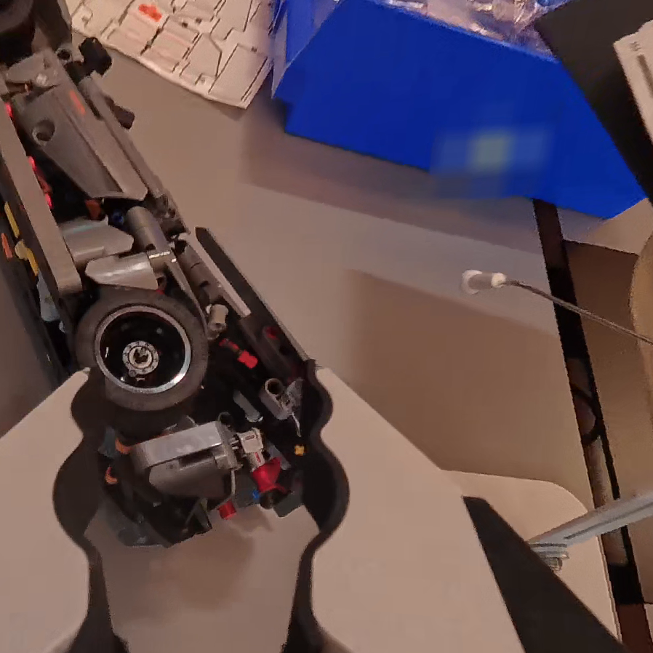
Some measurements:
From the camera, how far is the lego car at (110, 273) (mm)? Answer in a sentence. From the viewpoint of this photo, the lego car at (110, 273) is 187 mm away.
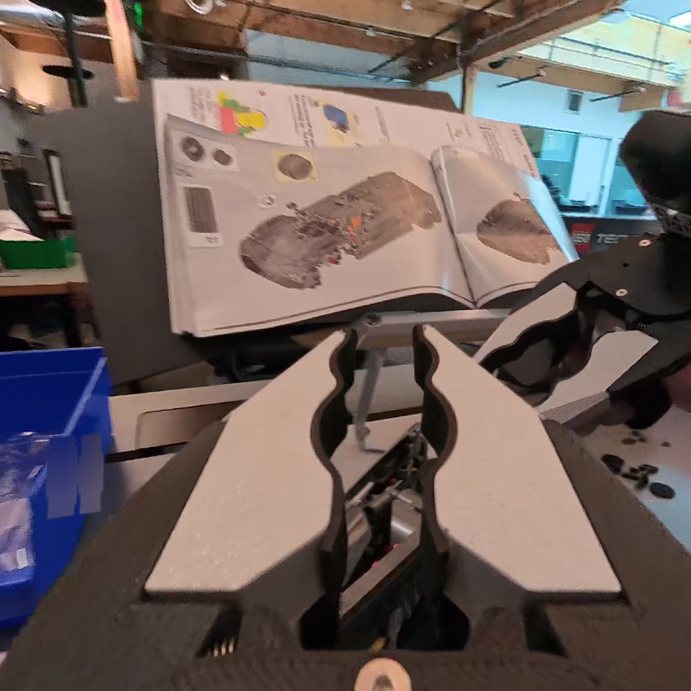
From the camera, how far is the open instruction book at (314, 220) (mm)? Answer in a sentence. From the viewpoint of this photo, the open instruction book at (314, 220) is 413 mm away.
